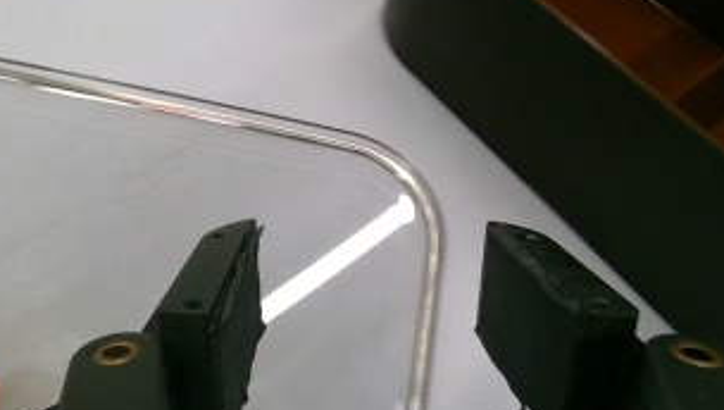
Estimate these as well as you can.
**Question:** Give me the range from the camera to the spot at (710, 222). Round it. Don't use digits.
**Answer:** fifteen centimetres

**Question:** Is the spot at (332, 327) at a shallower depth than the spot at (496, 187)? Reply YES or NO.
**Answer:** YES

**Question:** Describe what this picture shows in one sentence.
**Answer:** Two black gripper fingers are held over the rounded corner of a clear, shiny-rimmed object on a pale surface, with a dark container that has an orange-brown interior at the upper right.

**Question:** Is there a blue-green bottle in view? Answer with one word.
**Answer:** No

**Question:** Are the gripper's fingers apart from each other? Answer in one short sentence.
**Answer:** Yes, there is an open gap between the fingers.

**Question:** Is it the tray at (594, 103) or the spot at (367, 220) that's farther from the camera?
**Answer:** the spot at (367, 220)

